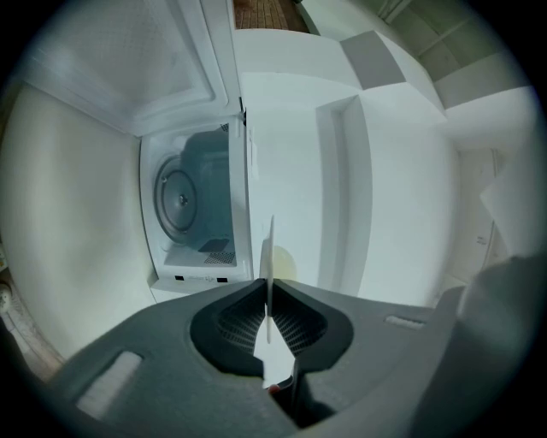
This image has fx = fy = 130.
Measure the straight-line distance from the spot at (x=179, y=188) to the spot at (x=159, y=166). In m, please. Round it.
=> About 0.09 m
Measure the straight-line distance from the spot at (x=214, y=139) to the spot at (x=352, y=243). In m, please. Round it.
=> About 0.72 m
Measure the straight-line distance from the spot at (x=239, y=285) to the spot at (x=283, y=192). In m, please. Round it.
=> About 0.51 m
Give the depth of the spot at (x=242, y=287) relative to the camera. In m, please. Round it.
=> About 0.09 m
